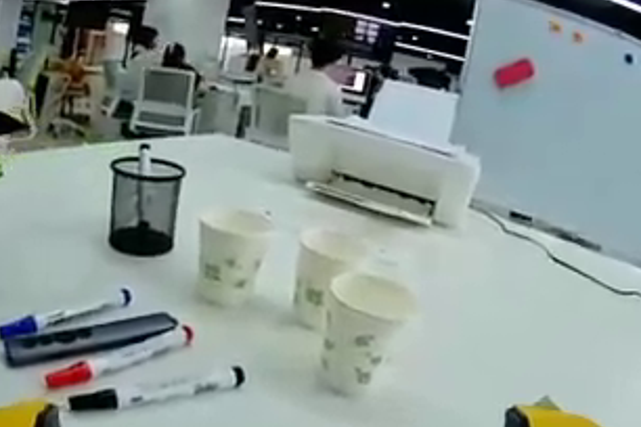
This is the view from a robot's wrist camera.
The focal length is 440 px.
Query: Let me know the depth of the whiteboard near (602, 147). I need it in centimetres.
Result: About 96.8 cm
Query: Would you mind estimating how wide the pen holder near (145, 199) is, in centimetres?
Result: About 7.6 cm
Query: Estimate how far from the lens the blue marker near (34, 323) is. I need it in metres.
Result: About 0.311 m
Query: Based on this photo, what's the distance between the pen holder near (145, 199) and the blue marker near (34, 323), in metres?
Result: About 0.201 m
